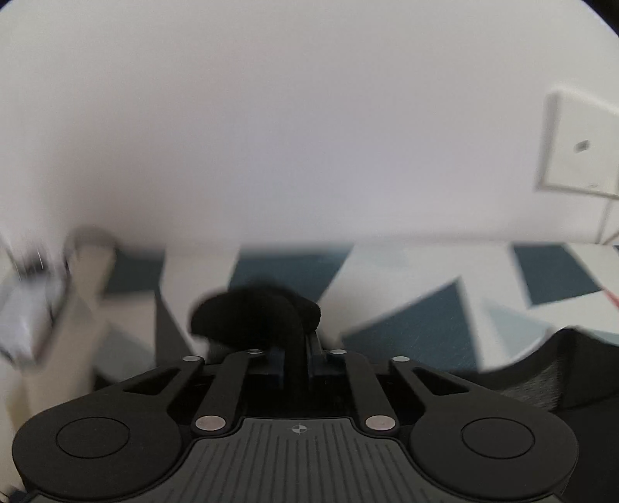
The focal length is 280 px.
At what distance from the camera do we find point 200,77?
197mm

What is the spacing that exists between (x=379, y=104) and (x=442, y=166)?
0.077 metres

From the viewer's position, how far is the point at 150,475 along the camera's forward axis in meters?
0.038

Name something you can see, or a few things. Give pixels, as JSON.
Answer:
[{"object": "white wall plate", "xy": [576, 154]}]

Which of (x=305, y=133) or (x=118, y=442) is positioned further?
(x=305, y=133)

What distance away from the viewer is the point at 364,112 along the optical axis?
20.4cm

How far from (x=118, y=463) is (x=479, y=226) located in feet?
1.029

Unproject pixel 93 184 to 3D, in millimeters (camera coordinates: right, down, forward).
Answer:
(-252, -108, 288)

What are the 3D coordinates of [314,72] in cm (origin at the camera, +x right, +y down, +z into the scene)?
(1.5, -15.4, 18.8)

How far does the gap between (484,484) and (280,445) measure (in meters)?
0.042

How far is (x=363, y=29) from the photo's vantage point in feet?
0.506

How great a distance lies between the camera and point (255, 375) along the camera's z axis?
0.086 metres

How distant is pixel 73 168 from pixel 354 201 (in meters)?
0.340

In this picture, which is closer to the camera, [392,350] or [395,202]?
[392,350]

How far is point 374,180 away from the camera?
0.245 metres

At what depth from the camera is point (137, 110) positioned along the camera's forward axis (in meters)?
0.220

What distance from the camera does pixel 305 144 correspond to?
23.3 centimetres
